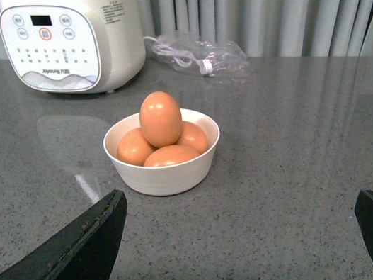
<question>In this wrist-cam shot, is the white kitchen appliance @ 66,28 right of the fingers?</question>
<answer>Nope</answer>
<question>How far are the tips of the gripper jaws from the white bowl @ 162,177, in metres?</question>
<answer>0.161 m.</answer>
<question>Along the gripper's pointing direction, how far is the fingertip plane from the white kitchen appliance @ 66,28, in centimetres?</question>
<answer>The white kitchen appliance @ 66,28 is 35.8 cm ahead.</answer>
